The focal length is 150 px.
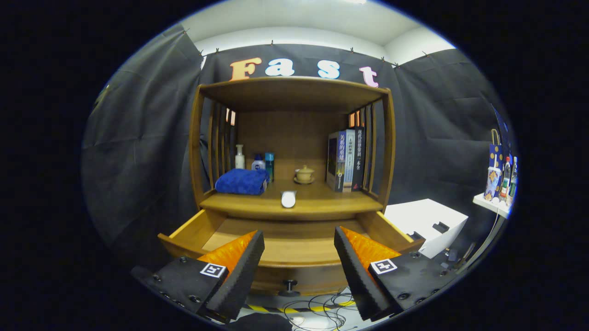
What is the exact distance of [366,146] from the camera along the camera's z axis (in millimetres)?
506

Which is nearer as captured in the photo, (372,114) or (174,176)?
(372,114)

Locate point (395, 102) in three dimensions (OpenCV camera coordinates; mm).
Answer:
(915, -748, 1042)

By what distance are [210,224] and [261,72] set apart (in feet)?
4.15

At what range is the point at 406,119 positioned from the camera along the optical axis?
105.4cm

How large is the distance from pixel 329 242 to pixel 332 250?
0.123 ft

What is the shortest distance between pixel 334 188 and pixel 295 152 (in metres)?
0.28

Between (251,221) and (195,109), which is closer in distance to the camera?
(195,109)

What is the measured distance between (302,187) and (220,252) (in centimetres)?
52.8

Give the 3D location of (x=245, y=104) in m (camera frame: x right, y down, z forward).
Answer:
(-0.213, -0.312, 0.526)

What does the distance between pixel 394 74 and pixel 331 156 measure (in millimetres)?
1439

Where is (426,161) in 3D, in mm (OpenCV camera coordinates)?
(1055, -101, 902)

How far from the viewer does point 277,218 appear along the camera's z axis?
1.766 feet

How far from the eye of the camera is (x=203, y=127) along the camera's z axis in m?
1.04

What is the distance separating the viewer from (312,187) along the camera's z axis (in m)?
0.60

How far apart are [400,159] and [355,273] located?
136.6 centimetres

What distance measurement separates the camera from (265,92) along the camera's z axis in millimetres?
408

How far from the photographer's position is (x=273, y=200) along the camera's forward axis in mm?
451

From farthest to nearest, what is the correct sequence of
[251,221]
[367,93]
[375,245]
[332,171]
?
[332,171]
[251,221]
[367,93]
[375,245]

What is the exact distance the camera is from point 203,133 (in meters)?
1.05

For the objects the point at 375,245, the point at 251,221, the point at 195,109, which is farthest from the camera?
the point at 251,221

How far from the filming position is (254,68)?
3.068 feet

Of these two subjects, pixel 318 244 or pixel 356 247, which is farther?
pixel 318 244
